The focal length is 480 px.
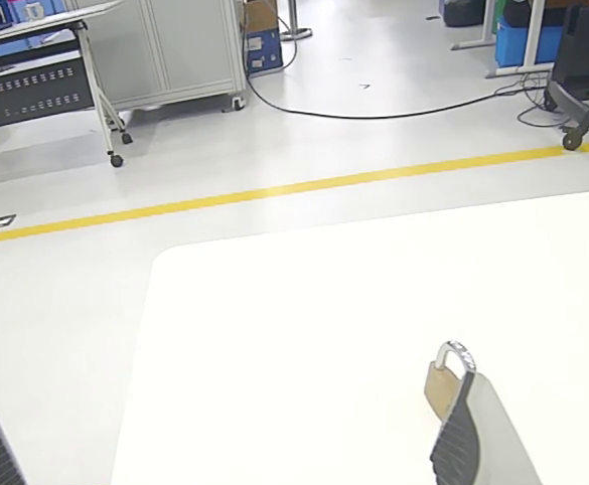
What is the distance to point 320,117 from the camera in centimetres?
297.8

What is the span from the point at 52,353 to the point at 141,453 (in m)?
1.43

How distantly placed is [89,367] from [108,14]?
232.2cm

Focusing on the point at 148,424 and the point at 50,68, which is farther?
the point at 50,68

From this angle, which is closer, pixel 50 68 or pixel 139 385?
pixel 139 385

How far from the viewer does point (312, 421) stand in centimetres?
33.6

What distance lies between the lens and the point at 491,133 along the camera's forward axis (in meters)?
2.52

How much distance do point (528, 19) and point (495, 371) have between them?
10.756ft

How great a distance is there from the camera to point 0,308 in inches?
70.56

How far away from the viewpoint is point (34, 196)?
264.7 centimetres

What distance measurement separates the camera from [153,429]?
0.34 m

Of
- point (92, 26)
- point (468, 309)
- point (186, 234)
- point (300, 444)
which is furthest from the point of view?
point (92, 26)

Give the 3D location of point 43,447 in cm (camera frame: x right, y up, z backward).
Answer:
(-70.4, -56.1, -119.8)

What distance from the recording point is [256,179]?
2.44 m

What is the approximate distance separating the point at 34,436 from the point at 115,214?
1310 mm

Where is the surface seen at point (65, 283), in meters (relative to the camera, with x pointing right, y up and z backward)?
(-0.930, -0.149, -1.886)

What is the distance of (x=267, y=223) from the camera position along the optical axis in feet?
6.85

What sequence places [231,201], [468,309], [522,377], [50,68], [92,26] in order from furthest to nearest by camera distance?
[92,26] → [50,68] → [231,201] → [468,309] → [522,377]

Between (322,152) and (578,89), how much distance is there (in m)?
1.13

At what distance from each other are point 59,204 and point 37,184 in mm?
399

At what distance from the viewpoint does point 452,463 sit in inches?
4.09

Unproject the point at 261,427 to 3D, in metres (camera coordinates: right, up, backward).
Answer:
(-0.022, -0.132, -0.334)

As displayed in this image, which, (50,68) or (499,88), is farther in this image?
(499,88)
